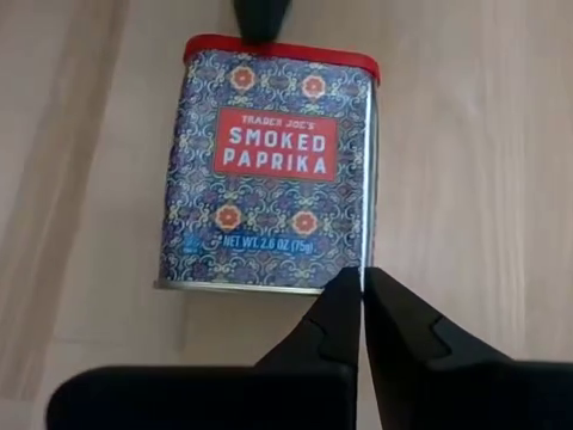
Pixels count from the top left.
Which of the point at (351, 363) and the point at (380, 241) is the camera farther from? Return JSON.

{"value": "point at (380, 241)"}

What's the range from the camera to the point at (17, 400) (millimetres)? Return JSON.

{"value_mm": 142}

How far away does the point at (509, 286) sit from the point where this was shot (millimetres)? Return JSON.

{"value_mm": 156}

Has the point at (338, 223) got more than 44 mm of space between it and the camera? Return JSON.

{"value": true}

